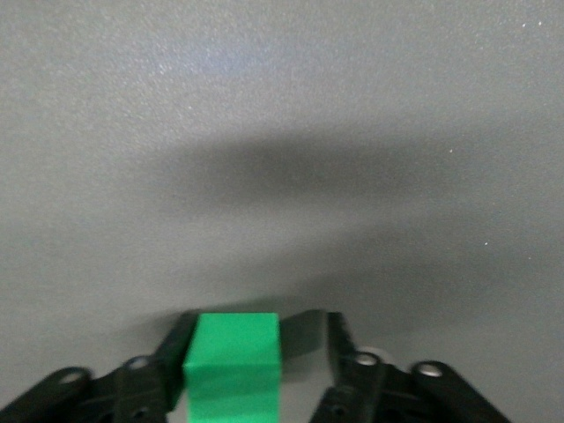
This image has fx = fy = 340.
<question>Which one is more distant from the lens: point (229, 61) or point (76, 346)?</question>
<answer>point (76, 346)</answer>
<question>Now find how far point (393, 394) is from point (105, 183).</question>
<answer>~5.0 in</answer>
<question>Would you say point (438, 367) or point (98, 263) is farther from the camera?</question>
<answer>point (98, 263)</answer>
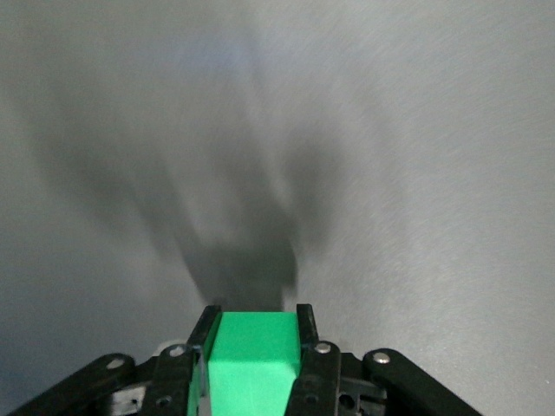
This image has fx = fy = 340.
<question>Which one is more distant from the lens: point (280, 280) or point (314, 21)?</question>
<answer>point (280, 280)</answer>
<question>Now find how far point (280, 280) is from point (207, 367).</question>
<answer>~2.4 in</answer>
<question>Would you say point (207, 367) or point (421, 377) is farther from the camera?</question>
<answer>point (207, 367)</answer>
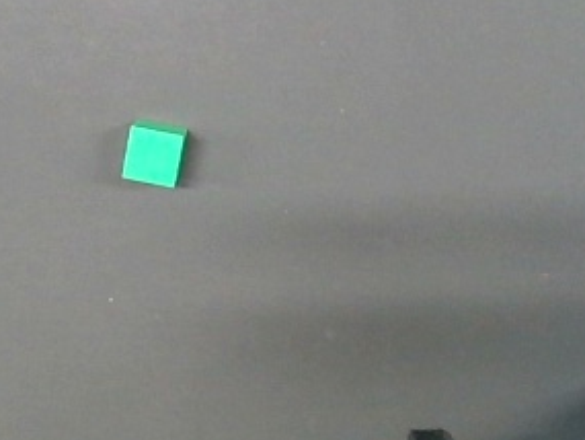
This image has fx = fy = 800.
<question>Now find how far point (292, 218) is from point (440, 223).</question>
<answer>~4.1 in</answer>
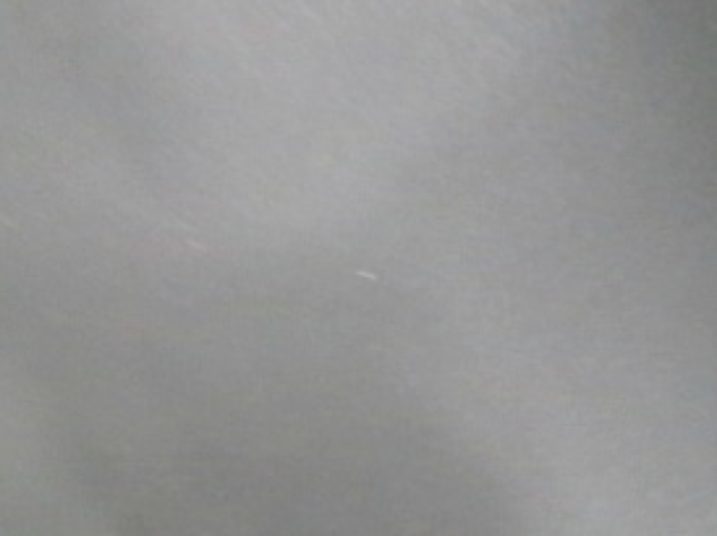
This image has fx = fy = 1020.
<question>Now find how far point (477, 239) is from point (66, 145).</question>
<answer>~4.7 in</answer>
